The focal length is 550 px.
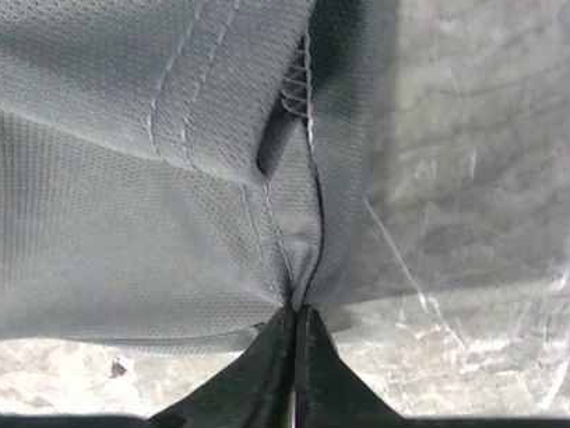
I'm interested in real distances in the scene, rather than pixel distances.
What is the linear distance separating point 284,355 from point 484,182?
56 millimetres

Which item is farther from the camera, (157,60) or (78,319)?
(78,319)

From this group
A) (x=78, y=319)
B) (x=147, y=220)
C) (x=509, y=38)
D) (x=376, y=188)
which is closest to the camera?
(x=509, y=38)

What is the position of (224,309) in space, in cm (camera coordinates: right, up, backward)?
(-1.8, -2.8, -16.0)

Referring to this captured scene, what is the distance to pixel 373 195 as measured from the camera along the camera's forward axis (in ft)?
0.41

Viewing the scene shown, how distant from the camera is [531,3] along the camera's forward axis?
3.63 inches

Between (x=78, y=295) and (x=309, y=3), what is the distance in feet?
0.38

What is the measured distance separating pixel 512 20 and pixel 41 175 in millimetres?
111

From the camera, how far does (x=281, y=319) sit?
5.19 inches

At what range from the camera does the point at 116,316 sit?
0.563ft

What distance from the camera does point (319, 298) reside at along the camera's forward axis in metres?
0.15

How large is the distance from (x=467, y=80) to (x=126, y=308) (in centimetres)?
11.8

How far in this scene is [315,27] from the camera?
10.2cm

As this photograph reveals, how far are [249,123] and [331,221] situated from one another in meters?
0.04

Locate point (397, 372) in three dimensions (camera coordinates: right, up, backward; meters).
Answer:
(0.035, -0.050, -0.168)

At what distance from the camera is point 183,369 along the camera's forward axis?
0.636 ft

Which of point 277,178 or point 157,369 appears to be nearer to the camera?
point 277,178

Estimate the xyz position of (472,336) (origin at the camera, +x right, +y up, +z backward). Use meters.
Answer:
(0.053, -0.034, -0.149)

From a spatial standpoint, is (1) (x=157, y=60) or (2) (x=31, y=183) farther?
(2) (x=31, y=183)

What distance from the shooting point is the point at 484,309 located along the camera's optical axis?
142 mm

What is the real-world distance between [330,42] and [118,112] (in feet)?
0.14

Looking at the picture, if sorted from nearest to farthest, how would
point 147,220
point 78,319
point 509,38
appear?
point 509,38 < point 147,220 < point 78,319

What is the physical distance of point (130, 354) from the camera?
195 mm
